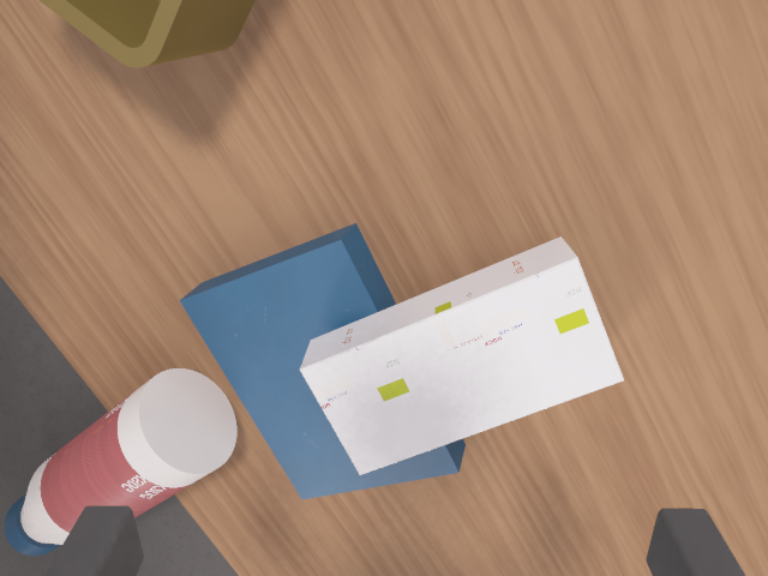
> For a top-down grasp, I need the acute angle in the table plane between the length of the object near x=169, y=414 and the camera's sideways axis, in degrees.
approx. 41°
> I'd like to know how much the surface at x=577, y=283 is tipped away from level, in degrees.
approx. 15°
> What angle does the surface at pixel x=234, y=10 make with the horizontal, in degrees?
approx. 90°
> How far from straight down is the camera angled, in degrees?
approx. 31°
